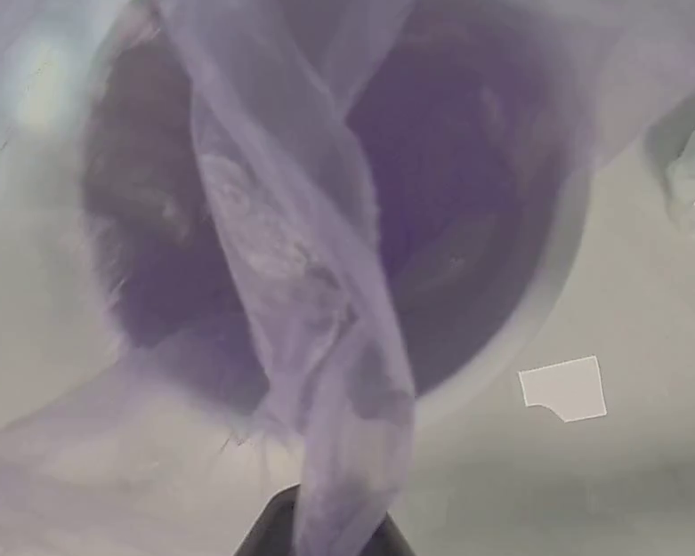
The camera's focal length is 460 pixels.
the point at (675, 133) depth from viewpoint: 31.3 cm
the point at (628, 133) depth from viewpoint: 32.8 cm
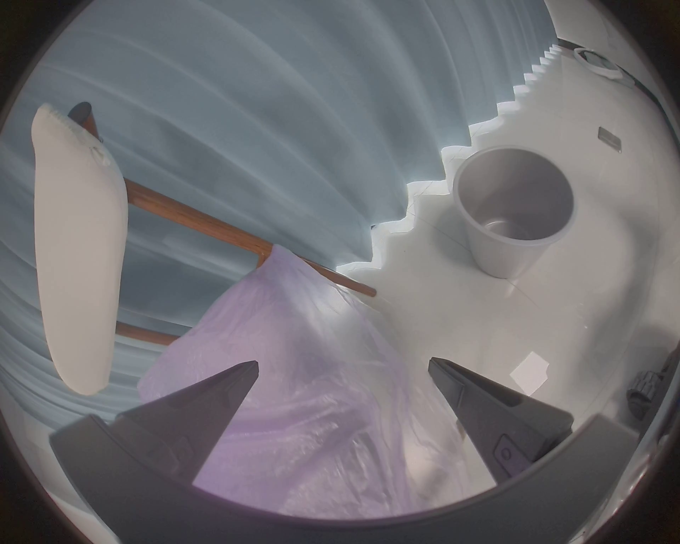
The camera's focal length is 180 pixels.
the point at (215, 208) depth from viewpoint: 33.6 cm
the point at (379, 143) depth from viewpoint: 39.7 cm
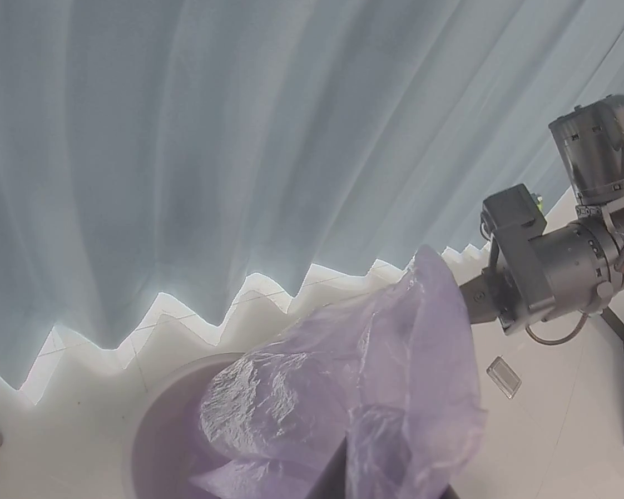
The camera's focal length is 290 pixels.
the point at (327, 182) depth from viewpoint: 50.6 cm
the point at (609, 168) depth from viewpoint: 12.1 cm
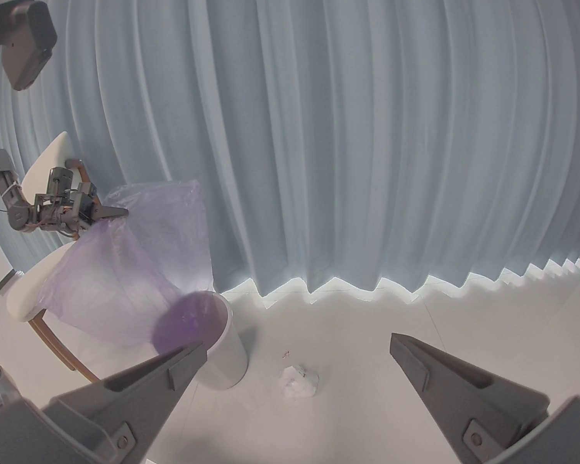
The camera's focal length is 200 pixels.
the point at (477, 170) depth from viewpoint: 44.7 cm
the point at (372, 146) depth from viewpoint: 48.0 cm
